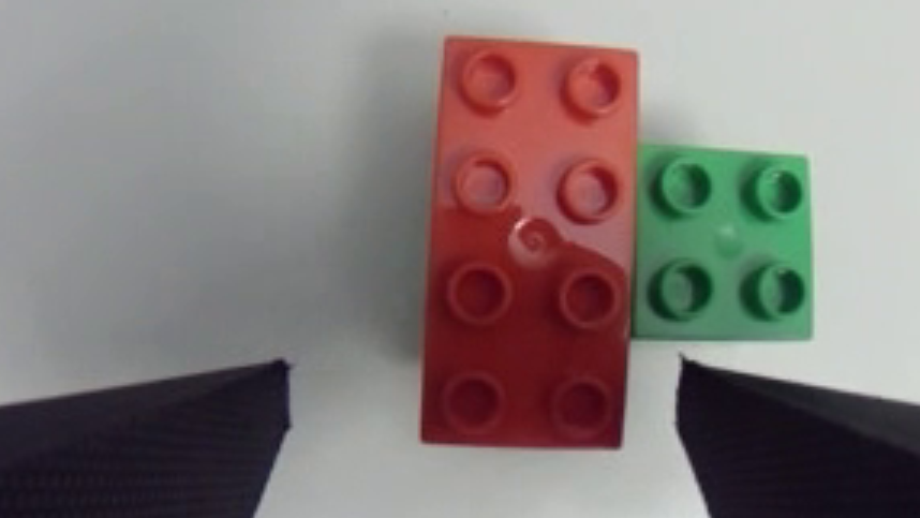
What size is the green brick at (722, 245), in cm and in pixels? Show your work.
Physical span ≈ 3.1 cm
Edge pixels: (722, 149), (722, 339)
Apparent span = 339 - 149 = 190 px
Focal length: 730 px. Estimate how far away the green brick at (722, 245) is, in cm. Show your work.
Depth = focal length · physical span / apparent span = 730 · 3.1 / 190 = 11.9 cm
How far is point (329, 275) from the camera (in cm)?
14.7
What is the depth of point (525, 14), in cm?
16.2
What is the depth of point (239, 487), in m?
0.094
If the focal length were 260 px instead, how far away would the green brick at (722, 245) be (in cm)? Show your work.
Depth = focal length · physical span / apparent span = 260 · 3.1 / 190 = 4.2 cm
